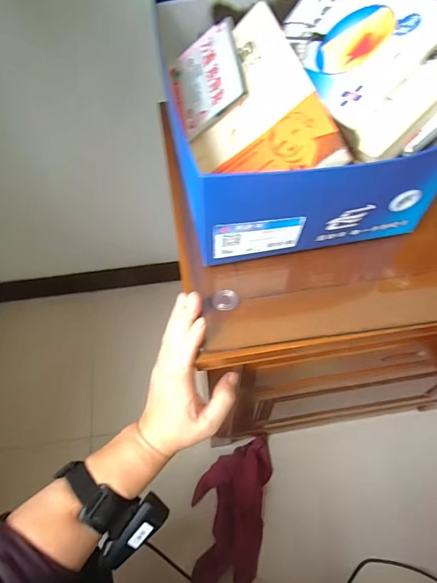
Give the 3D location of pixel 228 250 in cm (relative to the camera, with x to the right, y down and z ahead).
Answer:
(0.9, -3.9, 37.5)

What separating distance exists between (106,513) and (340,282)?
0.347 meters

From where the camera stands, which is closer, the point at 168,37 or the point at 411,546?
the point at 168,37

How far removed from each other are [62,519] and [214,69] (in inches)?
18.35

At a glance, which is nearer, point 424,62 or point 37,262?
point 424,62

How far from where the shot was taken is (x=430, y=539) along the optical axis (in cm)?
77.8

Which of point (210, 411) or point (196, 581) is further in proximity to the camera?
point (196, 581)

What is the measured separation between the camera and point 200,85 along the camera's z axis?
0.430 metres

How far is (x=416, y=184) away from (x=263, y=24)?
216 mm

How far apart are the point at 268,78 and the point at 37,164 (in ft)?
2.013

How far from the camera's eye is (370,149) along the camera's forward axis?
31.9 centimetres

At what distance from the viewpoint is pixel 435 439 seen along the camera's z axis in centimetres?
80.0

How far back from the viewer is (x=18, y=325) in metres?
0.863

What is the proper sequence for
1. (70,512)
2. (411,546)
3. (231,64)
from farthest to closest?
1. (411,546)
2. (231,64)
3. (70,512)

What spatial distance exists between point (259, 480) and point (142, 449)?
42.2 cm

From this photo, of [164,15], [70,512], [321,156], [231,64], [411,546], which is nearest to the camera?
[321,156]

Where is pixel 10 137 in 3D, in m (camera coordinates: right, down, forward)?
(-0.397, -0.295, 0.749)

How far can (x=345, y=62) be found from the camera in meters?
0.352

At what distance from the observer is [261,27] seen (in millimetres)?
386

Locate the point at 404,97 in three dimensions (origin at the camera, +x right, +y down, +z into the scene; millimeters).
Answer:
(152, -158, 320)

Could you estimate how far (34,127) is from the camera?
77.6 centimetres

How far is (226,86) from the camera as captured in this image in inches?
15.76

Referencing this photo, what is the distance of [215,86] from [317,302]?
293 millimetres
